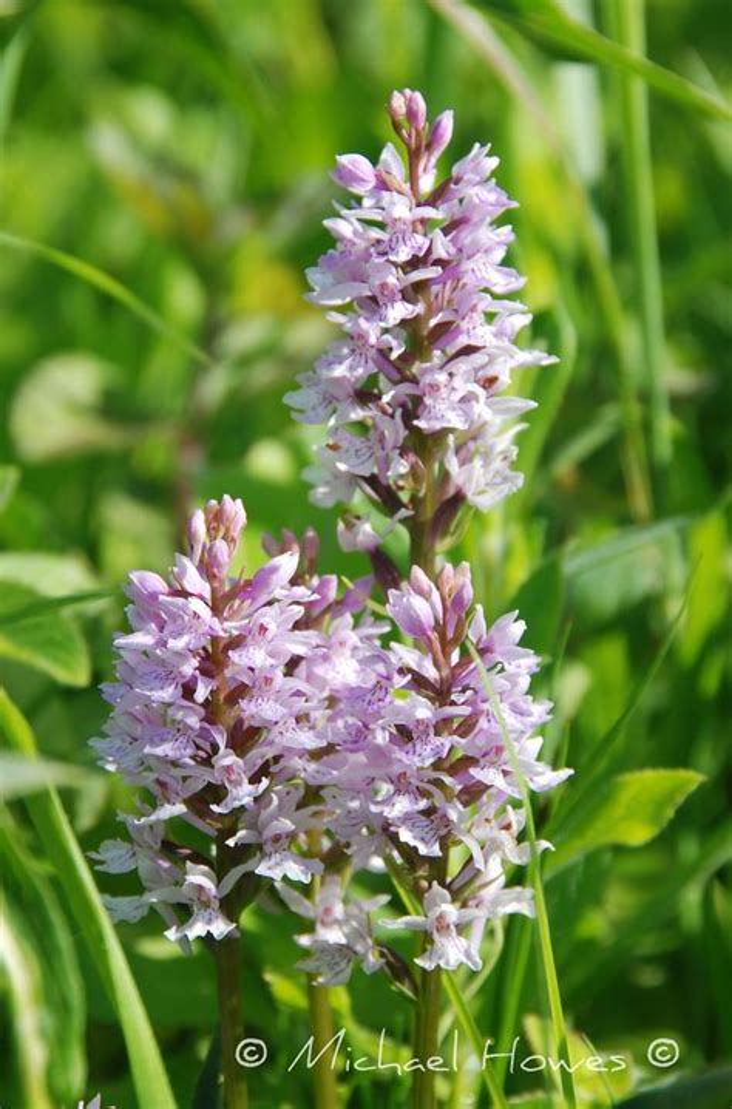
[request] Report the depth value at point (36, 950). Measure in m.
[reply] 0.405 m
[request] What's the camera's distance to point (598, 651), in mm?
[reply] 582 mm
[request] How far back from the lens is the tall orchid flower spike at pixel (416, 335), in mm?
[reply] 421 mm
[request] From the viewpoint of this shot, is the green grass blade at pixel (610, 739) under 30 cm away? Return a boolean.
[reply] false
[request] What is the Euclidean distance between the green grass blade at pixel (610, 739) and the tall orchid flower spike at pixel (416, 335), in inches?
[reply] 3.0 in
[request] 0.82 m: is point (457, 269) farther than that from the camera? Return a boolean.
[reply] false
